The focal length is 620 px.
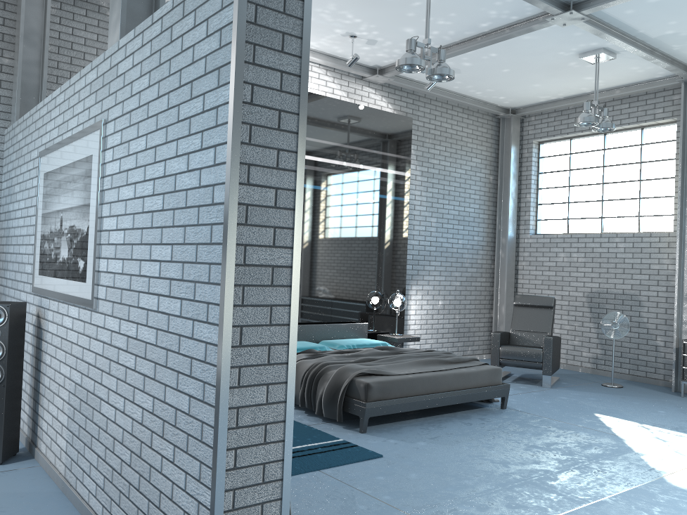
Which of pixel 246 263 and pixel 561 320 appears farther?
pixel 561 320

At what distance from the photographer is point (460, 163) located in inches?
376

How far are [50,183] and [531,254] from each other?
745cm

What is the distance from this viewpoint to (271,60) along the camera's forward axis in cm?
227

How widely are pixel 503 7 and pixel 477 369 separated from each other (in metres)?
3.59

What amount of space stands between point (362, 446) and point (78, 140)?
117 inches

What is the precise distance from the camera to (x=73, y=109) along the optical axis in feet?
12.7

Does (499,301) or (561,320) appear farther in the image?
(499,301)

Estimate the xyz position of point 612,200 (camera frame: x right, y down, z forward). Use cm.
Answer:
(386, -82, 894)

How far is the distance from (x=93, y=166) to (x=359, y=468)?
2.59 m

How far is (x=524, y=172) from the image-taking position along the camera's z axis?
32.6 feet

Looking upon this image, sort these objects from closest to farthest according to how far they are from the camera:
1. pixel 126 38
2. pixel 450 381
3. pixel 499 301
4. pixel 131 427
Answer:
1. pixel 131 427
2. pixel 126 38
3. pixel 450 381
4. pixel 499 301

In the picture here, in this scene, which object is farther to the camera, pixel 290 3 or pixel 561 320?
pixel 561 320

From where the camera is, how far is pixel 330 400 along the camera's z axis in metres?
5.45

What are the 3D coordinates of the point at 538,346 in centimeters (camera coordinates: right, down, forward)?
(257, 117, 819)

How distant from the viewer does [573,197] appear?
945 centimetres

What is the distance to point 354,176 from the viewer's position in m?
8.08

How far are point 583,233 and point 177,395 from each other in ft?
26.4

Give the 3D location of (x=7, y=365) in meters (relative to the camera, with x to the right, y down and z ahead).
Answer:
(-2.19, 0.70, 4.07)

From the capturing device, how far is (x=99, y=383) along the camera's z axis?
3.22 metres

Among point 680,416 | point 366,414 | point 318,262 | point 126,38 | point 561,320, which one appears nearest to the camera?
point 126,38

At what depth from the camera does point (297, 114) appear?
2.34 meters

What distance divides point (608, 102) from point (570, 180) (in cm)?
126
